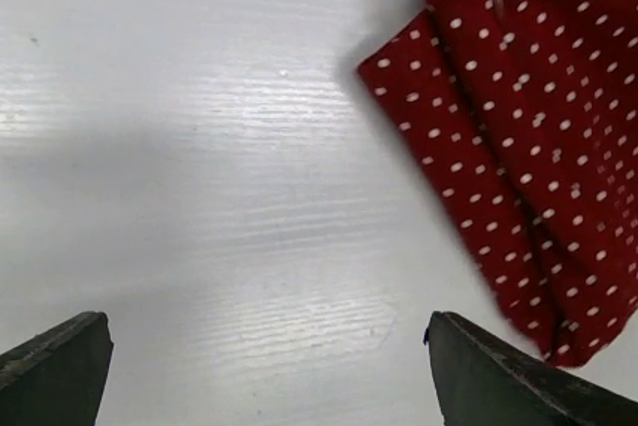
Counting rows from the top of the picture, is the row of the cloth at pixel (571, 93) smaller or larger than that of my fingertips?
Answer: smaller
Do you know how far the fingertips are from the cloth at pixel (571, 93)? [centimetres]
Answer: 18.8
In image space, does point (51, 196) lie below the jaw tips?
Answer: no
